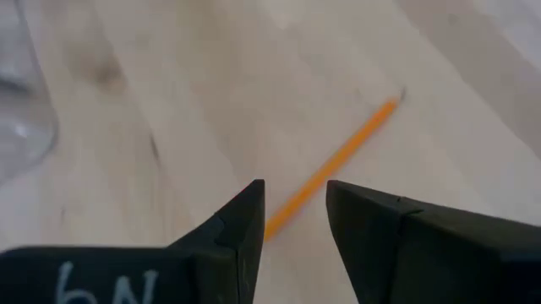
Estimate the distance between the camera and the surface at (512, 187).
18.8cm.
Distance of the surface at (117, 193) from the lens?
22.1cm.
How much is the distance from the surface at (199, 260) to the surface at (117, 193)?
21.4cm.
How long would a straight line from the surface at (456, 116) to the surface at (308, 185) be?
12.5cm.
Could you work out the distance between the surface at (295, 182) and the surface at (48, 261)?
17.6cm.
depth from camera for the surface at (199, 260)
4.1cm.
